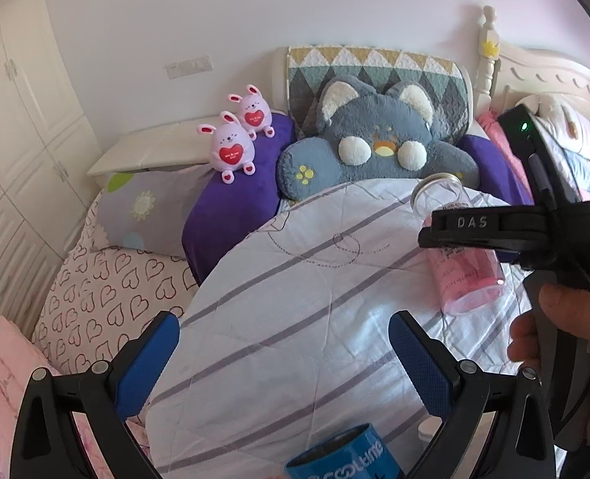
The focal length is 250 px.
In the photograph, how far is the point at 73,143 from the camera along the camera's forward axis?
109.2cm

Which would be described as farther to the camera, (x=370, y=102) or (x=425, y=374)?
(x=370, y=102)

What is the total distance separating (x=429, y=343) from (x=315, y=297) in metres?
0.153

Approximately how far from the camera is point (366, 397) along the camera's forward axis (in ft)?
0.546

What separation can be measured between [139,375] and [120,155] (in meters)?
1.404

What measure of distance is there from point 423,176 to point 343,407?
71.4 centimetres

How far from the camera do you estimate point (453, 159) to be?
2.037ft

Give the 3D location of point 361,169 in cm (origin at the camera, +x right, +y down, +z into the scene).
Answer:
(20.0, -20.9, 71.9)

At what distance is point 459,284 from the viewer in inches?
6.78

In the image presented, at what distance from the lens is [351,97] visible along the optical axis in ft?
2.208

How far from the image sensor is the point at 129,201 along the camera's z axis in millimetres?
818

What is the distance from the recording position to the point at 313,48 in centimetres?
73.6

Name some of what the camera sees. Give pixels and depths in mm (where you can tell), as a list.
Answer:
- heart-print sheet (107, 294): 733 mm
- table cover (288, 299): 230 mm
- blue cup (350, 467)

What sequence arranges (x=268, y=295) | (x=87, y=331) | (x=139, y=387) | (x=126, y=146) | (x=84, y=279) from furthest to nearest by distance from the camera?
(x=126, y=146) > (x=84, y=279) > (x=87, y=331) > (x=268, y=295) > (x=139, y=387)

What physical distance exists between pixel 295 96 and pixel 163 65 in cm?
74.8

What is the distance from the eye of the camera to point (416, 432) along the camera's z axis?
0.457 ft

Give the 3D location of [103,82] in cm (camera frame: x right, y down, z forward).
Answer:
(-112.1, -93.9, 94.9)

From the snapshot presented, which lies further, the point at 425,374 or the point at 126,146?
the point at 126,146
